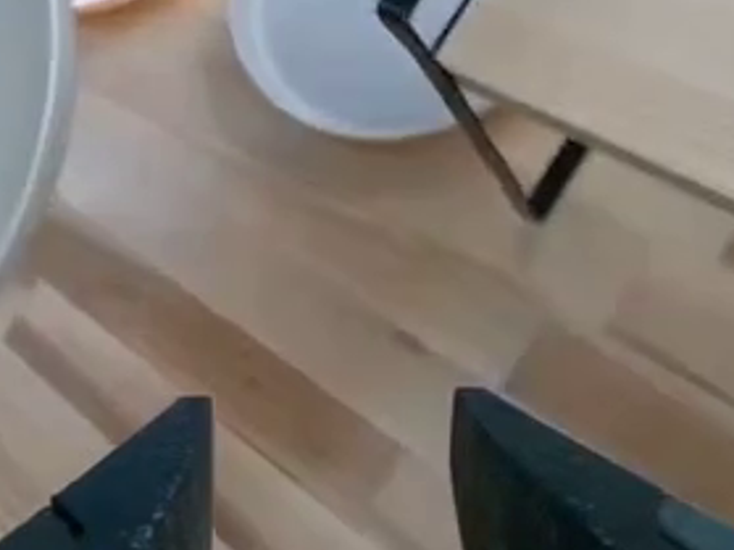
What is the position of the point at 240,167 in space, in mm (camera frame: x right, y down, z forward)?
(-68, -57, 447)

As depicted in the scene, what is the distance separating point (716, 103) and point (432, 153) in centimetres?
19.2

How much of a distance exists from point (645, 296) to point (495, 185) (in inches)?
3.20

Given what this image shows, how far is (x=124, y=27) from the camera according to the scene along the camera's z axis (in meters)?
0.49

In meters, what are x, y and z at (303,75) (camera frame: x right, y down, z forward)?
(-0.034, -0.104, 0.444)

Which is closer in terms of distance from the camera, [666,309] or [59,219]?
[666,309]

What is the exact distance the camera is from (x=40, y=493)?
44.0cm

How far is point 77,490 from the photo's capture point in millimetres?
74

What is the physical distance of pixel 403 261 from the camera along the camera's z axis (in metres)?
0.41

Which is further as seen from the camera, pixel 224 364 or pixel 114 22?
pixel 114 22

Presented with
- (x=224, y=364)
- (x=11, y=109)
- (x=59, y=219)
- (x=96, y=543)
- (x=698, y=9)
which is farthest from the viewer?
(x=59, y=219)

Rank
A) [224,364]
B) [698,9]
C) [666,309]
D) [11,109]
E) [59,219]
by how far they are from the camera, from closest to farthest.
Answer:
[698,9] < [11,109] < [666,309] < [224,364] < [59,219]

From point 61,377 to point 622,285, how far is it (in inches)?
11.40

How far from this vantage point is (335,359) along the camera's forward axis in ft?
1.34

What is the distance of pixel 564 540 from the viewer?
0.08 metres

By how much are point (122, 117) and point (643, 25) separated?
31.9 centimetres

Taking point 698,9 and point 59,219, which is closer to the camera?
point 698,9

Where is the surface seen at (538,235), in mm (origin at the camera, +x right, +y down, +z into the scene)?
(74, -17, 391)

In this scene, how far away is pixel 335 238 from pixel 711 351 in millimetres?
171

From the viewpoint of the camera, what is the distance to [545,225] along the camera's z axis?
0.39m

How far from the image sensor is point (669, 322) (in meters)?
0.37

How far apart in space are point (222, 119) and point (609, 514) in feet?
1.34

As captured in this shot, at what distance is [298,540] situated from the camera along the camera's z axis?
392mm
